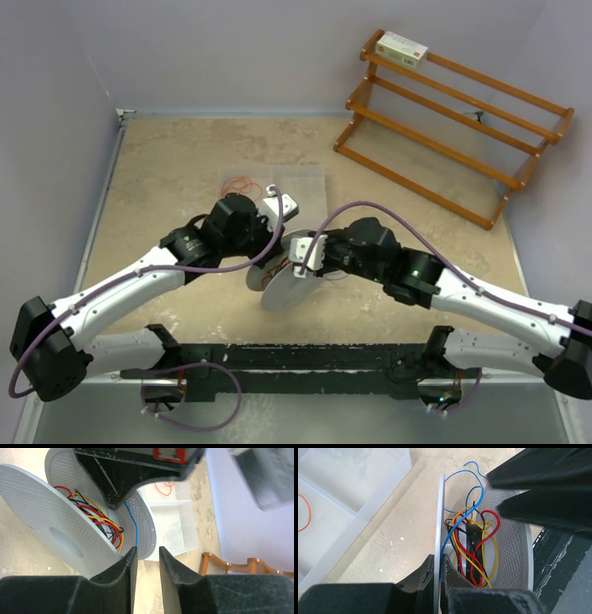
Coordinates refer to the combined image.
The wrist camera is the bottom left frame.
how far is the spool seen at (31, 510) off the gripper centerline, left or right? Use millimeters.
Approximately 126 mm to the left.
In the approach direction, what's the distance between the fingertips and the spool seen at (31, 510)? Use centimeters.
Still 3.8 cm.
